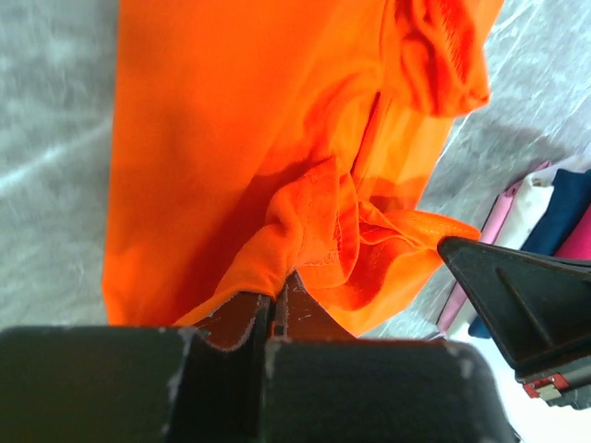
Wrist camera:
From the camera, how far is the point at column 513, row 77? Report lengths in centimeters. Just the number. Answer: 29.3
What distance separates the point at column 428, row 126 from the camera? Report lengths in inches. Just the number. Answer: 8.6
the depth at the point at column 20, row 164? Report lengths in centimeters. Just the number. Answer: 11.9
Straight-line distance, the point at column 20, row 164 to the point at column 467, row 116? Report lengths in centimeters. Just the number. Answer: 28.5
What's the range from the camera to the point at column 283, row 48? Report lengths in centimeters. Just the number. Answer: 13.9
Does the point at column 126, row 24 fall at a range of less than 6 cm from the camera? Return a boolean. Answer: False
